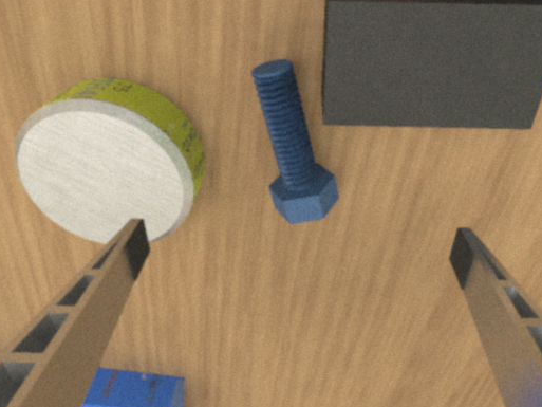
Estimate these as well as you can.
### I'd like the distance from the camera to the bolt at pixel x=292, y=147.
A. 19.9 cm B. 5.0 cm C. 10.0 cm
A

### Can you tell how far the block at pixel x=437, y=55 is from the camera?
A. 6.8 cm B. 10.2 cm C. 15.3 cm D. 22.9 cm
C

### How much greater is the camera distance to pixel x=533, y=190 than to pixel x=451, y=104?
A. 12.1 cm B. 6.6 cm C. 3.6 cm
B

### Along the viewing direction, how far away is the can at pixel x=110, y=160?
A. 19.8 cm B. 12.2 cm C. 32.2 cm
A

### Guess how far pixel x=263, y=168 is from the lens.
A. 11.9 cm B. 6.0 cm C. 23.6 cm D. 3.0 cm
C

